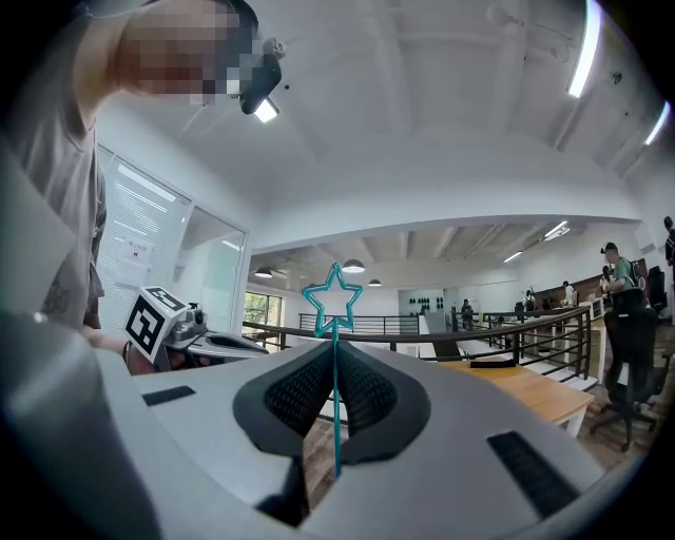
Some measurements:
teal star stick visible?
Yes

